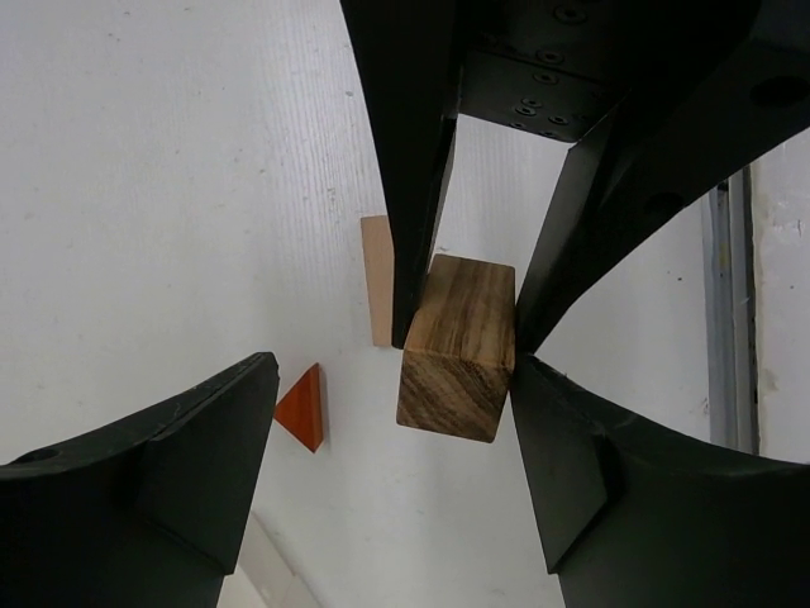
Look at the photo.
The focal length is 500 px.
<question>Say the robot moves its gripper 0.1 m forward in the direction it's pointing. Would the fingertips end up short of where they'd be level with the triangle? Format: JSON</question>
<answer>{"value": false}</answer>
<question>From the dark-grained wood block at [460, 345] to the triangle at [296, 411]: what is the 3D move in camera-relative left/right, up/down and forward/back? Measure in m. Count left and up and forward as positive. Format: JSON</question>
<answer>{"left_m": 0.089, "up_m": -0.058, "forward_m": 0.199}</answer>
